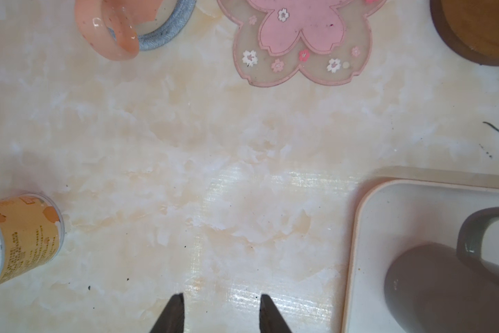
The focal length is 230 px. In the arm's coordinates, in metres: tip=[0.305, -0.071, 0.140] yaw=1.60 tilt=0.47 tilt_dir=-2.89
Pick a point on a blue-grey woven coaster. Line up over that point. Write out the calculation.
Blue-grey woven coaster: at (177, 24)
Spot straight below the gripper: (236, 228)
Error right in the picture: about -0.055 m
Error up in the picture: about 0.181 m
Picture right, in the arm's axes = (cos(yaw), sin(yaw)) = (cos(1.60), sin(1.60)) = (-0.029, 1.000)
Picture up, in the arm's axes = (-sin(yaw), cos(yaw)) = (-1.000, -0.029)
Move = error right * picture right + error up * picture up = -0.055 * (-0.029, 1.000) + 0.181 * (-1.000, -0.029) = (-0.179, -0.060) m
New position = tip + move = (0.305, -0.071) + (-0.179, -0.060) = (0.126, -0.131) m
Length of the move = sqrt((-0.179)^2 + (-0.060)^2) = 0.189 m
Already lined up (within 0.02 m)? 0.189 >= 0.02, so no
